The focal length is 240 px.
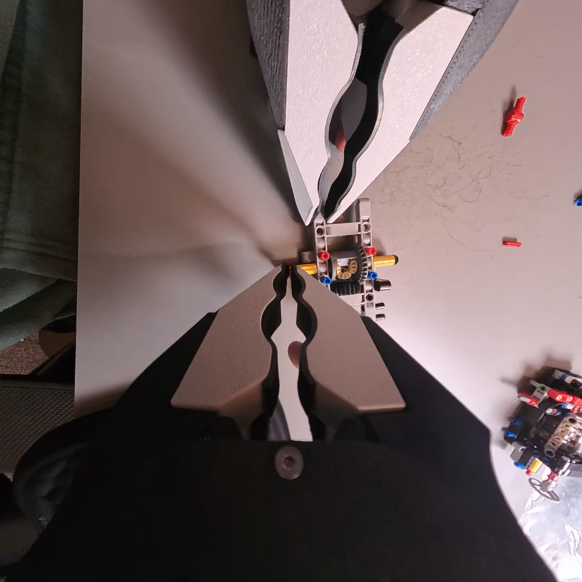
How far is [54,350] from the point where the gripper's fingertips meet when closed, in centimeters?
94.9

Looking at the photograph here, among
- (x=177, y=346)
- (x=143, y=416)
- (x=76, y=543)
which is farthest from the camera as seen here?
(x=177, y=346)

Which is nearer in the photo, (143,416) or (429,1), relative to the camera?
(143,416)

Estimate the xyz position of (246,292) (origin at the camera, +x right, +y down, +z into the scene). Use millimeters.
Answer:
(-20, 1, 108)

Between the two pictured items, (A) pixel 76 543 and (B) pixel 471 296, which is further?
(B) pixel 471 296

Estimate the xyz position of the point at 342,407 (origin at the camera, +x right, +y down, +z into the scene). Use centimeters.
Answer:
(1.4, 3.1, 6.6)

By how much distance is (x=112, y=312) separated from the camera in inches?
6.26

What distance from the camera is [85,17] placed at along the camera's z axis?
122 millimetres

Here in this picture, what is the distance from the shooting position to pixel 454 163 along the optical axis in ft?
0.60

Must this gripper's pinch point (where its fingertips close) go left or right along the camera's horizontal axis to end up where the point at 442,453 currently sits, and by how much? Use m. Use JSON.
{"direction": "right", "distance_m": 0.034}

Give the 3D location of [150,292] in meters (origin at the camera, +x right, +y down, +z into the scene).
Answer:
(-0.093, 0.001, 0.161)

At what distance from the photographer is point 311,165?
0.390ft

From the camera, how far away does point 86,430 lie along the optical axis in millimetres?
162

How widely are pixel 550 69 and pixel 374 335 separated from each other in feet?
0.84

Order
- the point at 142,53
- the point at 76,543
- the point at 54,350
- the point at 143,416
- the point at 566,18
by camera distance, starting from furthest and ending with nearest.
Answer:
the point at 54,350
the point at 566,18
the point at 142,53
the point at 143,416
the point at 76,543

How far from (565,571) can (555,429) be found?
21.2cm

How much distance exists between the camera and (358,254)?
16.2 cm

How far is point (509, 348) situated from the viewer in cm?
24.4

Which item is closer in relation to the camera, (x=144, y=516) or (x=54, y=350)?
(x=144, y=516)

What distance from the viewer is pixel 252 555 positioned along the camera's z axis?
0.04 m

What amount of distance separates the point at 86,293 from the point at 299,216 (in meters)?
0.14

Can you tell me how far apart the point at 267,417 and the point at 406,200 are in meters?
0.19

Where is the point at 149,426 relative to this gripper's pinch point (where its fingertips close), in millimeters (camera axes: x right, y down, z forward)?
(-34, 47, -93)

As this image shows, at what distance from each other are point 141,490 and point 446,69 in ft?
0.52

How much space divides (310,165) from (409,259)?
0.12m

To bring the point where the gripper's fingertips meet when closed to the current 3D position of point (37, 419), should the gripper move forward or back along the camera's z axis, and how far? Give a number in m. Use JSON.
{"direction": "forward", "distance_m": 0.068}

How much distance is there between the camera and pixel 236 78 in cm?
14.1
